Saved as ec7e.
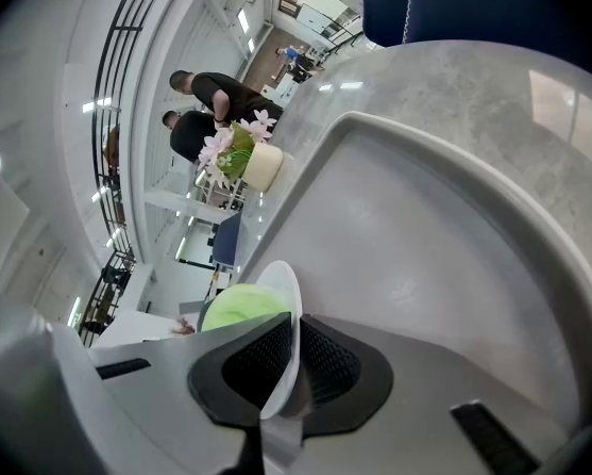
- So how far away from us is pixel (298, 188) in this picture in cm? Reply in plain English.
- The camera is separated from pixel (298, 188) by 20.5 centimetres.
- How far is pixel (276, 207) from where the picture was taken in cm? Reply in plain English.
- The picture puts pixel (276, 207) at a depth of 32.8 centimetres.
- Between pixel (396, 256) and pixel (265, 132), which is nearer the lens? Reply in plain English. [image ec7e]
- Comparing pixel (265, 132) with pixel (396, 256), the nearer to the camera is pixel (396, 256).
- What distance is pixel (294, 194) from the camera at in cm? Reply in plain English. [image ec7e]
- Seen from the camera, pixel (294, 194) lies at a depth of 21.0 centimetres.
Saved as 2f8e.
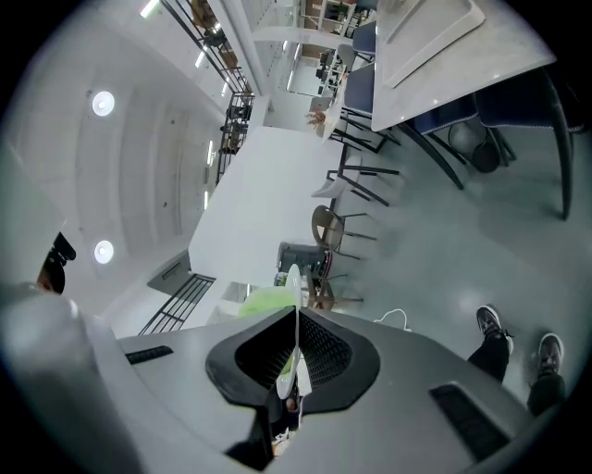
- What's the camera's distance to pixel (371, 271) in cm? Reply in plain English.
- Along the camera's viewing axis, pixel (371, 271) is 142.4 centimetres out.
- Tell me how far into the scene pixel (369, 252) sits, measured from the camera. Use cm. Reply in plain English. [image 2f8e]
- From where the picture was taken, pixel (369, 252) is about 153.2 centimetres away.
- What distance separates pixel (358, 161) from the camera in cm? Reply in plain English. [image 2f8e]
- The estimated depth of pixel (358, 161) from the camera is 113.8 centimetres.
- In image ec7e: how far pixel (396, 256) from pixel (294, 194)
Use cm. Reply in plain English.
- From pixel (396, 256) to pixel (294, 194) it is 15.4 centimetres.
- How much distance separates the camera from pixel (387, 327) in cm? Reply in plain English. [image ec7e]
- As far as I can tell, pixel (387, 327) is 8.0 centimetres from the camera.
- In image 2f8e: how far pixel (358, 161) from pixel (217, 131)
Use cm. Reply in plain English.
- The real-world distance between pixel (358, 161) and pixel (217, 131) is approximately 637.5 centimetres.
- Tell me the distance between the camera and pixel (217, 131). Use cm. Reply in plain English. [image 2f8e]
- In camera coordinates, pixel (217, 131) has a depth of 448.0 centimetres.
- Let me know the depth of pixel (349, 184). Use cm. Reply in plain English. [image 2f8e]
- From where the picture was taken, pixel (349, 184) is about 122.6 centimetres away.
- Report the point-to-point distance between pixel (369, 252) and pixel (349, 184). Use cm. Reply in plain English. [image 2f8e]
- Pixel (349, 184) lies at a distance from pixel (369, 252) of about 82.5 centimetres.
